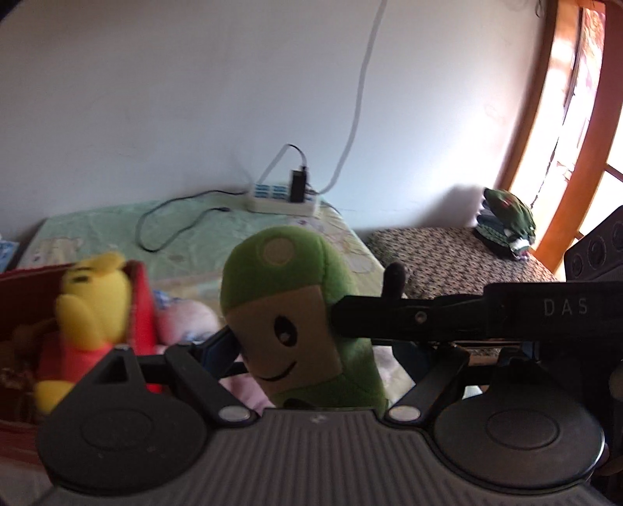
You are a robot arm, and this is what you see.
### What's the distance to the red box at (138, 296) from the camera position, in cm? Reply in plain English.
It's roughly 23.6 centimetres from the lens.

### How far back from the lens is the yellow bear at (93, 303), in cm? Reply in plain English.
It's 17.5 centimetres away.

### How far back from the lens is the bed at (217, 233), in cm? Reply in plain English.
Approximately 55.5 centimetres.

### depth from camera for the green plush at (295, 311)
Use cm. Reply in plain English.
10.6 centimetres.

### Please tell me the depth of the surface at (348, 460) as seen from the camera. Use cm. Reply in plain English.
Roughly 4.7 centimetres.

### Say the depth of the surface at (333, 496). Use cm. Reply in plain English.
The surface at (333, 496) sits about 3.8 centimetres away.

